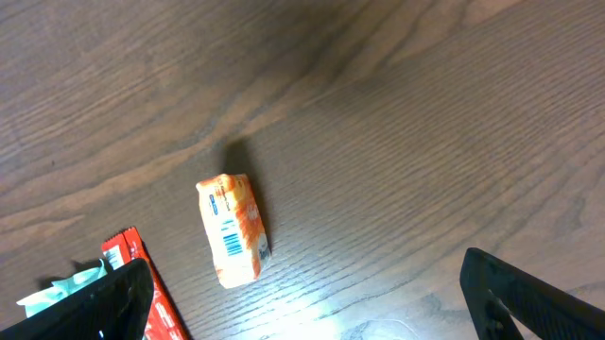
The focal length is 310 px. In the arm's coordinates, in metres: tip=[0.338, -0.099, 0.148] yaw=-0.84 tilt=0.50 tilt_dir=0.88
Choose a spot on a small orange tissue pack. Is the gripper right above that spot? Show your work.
Small orange tissue pack: pixel (233, 227)
Going straight down, the gripper lands at: (316, 223)
Error right in the image ≈ -0.053 m
Error up in the image ≈ 0.003 m
Image right, in the arm's axes = (cos(yaw), sin(yaw)) = (cos(-0.84), sin(-0.84)) = (0.667, -0.745)
Image up, in the arm's axes = (-sin(yaw), cos(yaw)) = (0.745, 0.667)
Move = error right × image right + error up × image up = -0.053 × (0.667, -0.745) + 0.003 × (0.745, 0.667) = (-0.033, 0.041) m
Target = tip + move = (0.338, -0.099) + (-0.033, 0.041) = (0.305, -0.058) m
Length of the move = √((-0.033)² + 0.041²) = 0.053 m
Lined up (within 0.02 m)? 0.053 ≥ 0.02, so no
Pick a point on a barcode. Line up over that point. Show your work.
Barcode: pixel (112, 254)
Going straight down, the gripper lands at: (316, 223)
Error right in the image ≈ -0.177 m
Error up in the image ≈ -0.029 m
Image right, in the arm's axes = (cos(yaw), sin(yaw)) = (cos(-0.84), sin(-0.84)) = (0.667, -0.745)
Image up, in the arm's axes = (-sin(yaw), cos(yaw)) = (0.745, 0.667)
Move = error right × image right + error up × image up = -0.177 × (0.667, -0.745) + (-0.029) × (0.745, 0.667) = (-0.140, 0.113) m
Target = tip + move = (0.338, -0.099) + (-0.140, 0.113) = (0.198, 0.014) m
Length of the move = √((-0.140)² + 0.113²) = 0.180 m
Lined up before moving (within 0.02 m)? 0.180 ≥ 0.02, so no
